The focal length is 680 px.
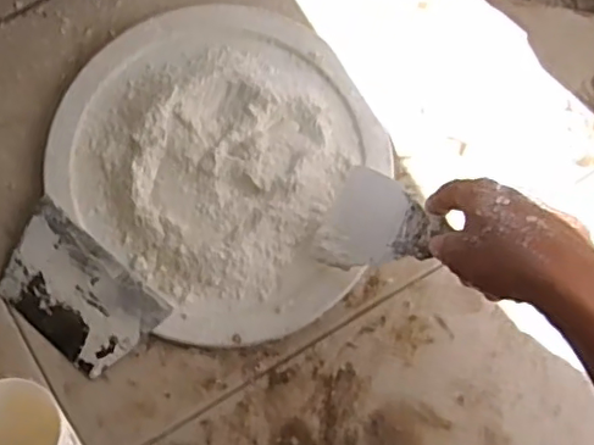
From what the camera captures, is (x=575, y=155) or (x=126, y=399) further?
(x=575, y=155)

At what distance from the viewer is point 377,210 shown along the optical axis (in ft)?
1.892

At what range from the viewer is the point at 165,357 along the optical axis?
0.585 m

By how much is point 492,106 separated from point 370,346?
0.252m

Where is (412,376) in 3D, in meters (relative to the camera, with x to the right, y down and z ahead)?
(0.100, 0.134, 0.611)

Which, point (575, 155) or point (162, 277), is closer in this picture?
point (162, 277)

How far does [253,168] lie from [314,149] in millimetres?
60

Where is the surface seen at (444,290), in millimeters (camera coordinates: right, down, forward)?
(131, 61, 625)

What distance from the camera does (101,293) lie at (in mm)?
571

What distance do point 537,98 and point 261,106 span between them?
26.6 cm

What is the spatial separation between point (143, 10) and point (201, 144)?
161 mm

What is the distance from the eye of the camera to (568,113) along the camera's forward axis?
26.32 inches

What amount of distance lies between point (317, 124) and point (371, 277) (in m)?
0.145

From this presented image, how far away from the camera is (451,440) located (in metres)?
0.604

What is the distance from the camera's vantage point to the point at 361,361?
0.606 meters

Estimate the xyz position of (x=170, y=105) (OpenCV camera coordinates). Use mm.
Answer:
(-111, -102, 588)

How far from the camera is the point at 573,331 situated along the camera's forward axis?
1.314 feet

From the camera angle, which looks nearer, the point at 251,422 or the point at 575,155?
the point at 251,422

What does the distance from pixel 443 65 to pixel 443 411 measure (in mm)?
315

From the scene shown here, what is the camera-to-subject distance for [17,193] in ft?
1.972

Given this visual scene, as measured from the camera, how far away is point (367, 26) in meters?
0.662
